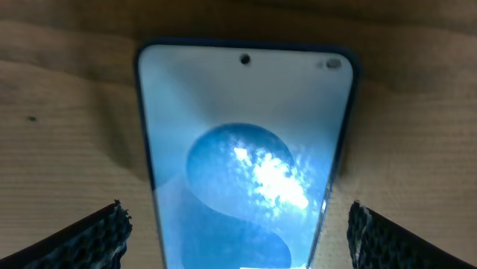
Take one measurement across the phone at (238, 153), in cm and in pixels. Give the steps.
True span ≈ 7.7 cm
Edge pixels: (147, 153), (339, 153)
Apparent span = 339 - 147 = 192 px
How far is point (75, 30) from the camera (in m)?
0.085
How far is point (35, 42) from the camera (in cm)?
8.8
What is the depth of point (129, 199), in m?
0.117
